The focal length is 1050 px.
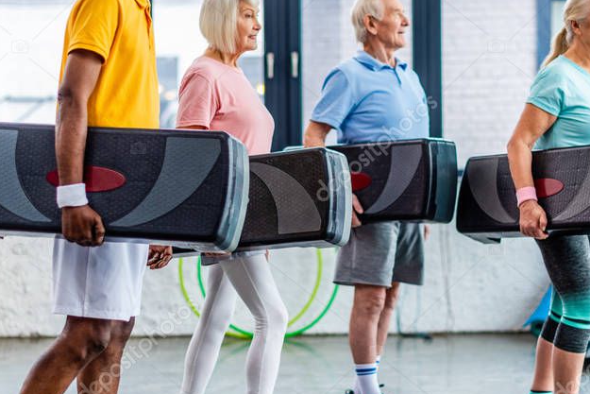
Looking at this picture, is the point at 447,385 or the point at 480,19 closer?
the point at 447,385

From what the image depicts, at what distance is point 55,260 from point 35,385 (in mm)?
259

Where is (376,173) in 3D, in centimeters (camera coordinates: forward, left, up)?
(309, -24, 7)

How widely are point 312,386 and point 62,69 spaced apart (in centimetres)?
219

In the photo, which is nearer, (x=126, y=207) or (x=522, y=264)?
(x=126, y=207)

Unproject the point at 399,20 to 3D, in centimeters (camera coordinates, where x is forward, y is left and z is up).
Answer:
(331, -33, 56)

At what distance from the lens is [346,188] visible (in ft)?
8.27

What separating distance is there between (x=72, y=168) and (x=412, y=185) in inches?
50.2

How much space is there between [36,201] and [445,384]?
7.64 feet

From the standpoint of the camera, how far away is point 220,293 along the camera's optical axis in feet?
9.44

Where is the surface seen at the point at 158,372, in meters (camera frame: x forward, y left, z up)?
(4.33, 0.56, -0.72)

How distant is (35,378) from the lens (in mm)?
2141

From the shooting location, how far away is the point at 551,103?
112 inches

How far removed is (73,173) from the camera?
2.02 meters

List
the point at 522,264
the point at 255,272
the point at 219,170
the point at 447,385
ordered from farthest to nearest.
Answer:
the point at 522,264
the point at 447,385
the point at 255,272
the point at 219,170

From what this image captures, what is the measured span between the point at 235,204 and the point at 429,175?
1099 millimetres

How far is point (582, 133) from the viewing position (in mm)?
2847

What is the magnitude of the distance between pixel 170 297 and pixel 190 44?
52.4 inches

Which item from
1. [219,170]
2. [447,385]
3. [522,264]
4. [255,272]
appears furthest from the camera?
[522,264]

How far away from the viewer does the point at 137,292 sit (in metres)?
2.23

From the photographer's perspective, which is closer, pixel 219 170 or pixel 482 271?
pixel 219 170

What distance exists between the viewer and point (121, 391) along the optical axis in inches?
154

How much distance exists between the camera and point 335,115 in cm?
324
